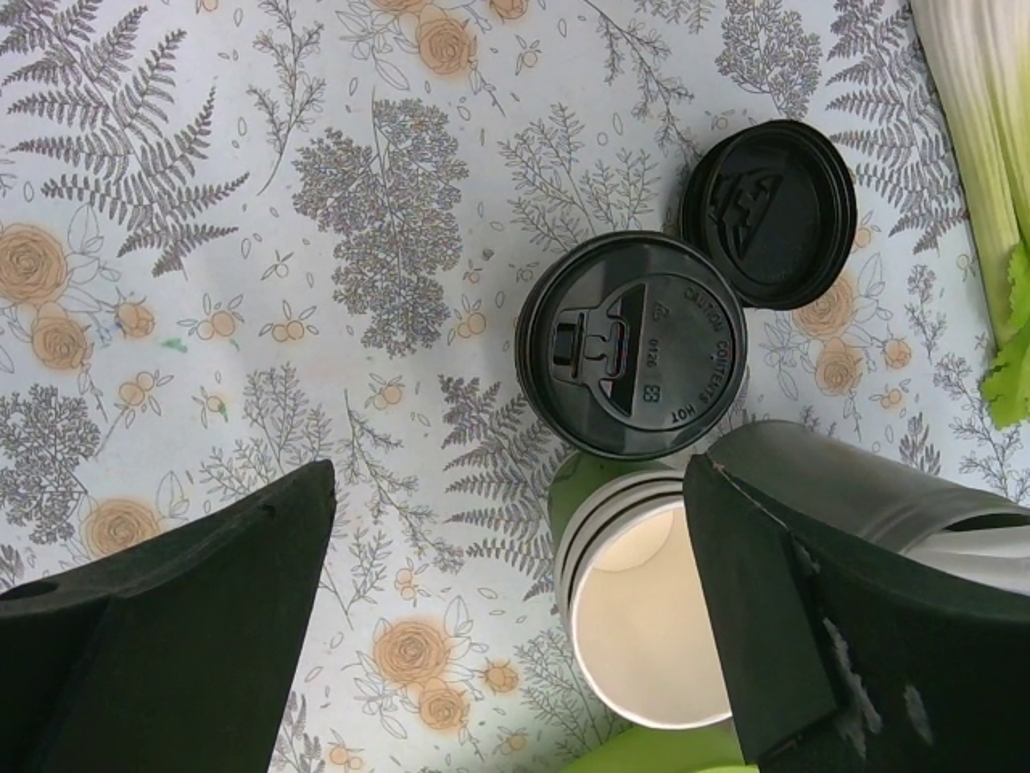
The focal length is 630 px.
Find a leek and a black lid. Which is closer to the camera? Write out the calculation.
Leek: at (974, 39), depth ≈ 32.1 cm
Black lid: at (631, 338), depth ≈ 23.6 cm
Comparison: 23.6 < 32.1
Closer to the camera: black lid
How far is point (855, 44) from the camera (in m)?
0.344
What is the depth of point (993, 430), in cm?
38.9
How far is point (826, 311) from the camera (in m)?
0.365
